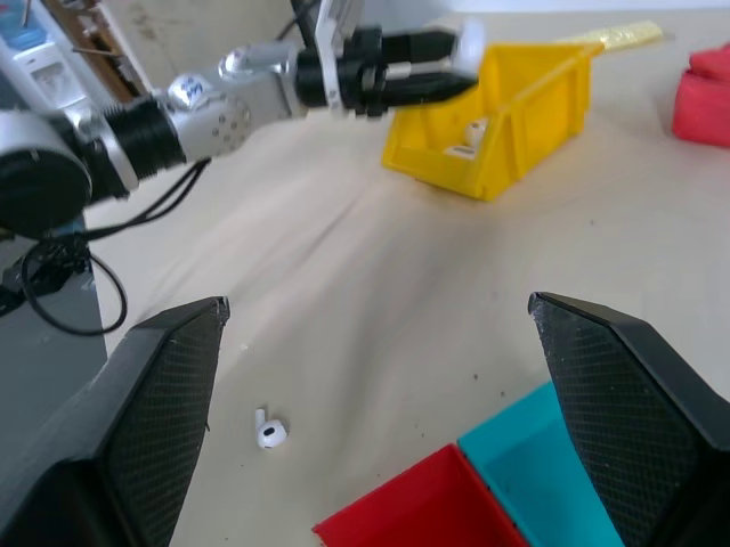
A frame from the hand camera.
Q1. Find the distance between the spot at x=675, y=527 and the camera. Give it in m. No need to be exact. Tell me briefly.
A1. Looking through the camera, the spot at x=675, y=527 is about 0.06 meters away.

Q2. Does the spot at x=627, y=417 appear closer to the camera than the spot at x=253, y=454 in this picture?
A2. yep

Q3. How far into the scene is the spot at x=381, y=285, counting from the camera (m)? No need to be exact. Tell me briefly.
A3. The distance between the lens and the spot at x=381, y=285 is 0.35 meters.

